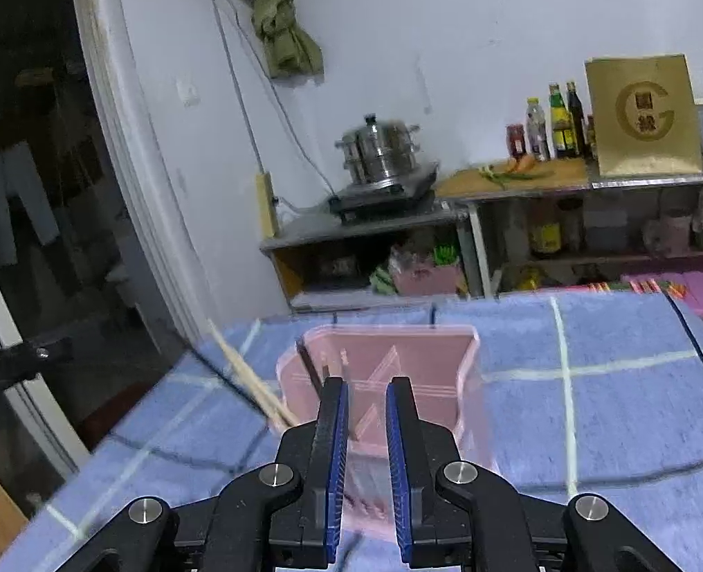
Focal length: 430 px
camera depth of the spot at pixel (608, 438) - 304 mm
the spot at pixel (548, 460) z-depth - 312 mm
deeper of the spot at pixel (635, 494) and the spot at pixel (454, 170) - the spot at pixel (454, 170)
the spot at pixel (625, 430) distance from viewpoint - 303 mm
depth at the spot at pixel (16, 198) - 2014 mm
